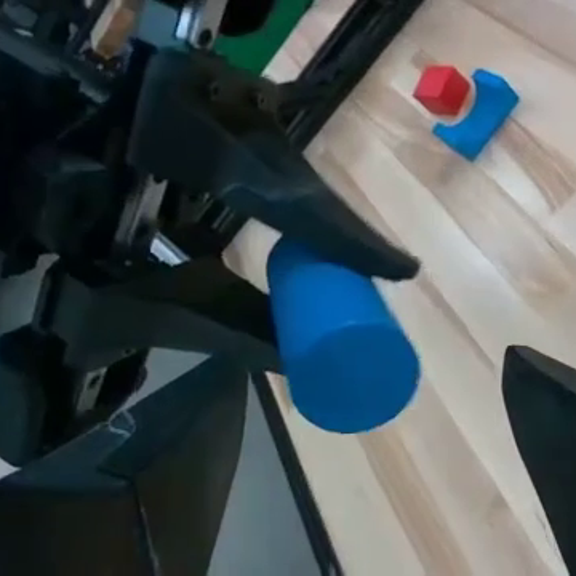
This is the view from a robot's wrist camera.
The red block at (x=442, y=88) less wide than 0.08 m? Yes
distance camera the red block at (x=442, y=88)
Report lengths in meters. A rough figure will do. 0.42
